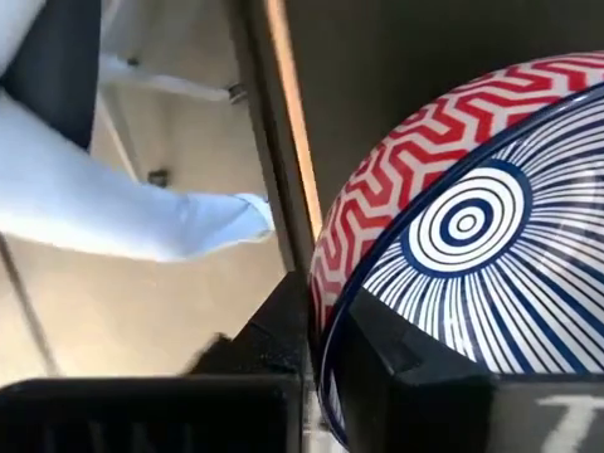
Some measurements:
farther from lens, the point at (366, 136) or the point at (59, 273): The point at (59, 273).
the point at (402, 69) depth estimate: 17.1 cm.
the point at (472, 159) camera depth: 7.5 cm.
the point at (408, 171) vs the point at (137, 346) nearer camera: The point at (408, 171).
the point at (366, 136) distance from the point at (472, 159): 11.4 cm.
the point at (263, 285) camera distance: 120.2 cm.
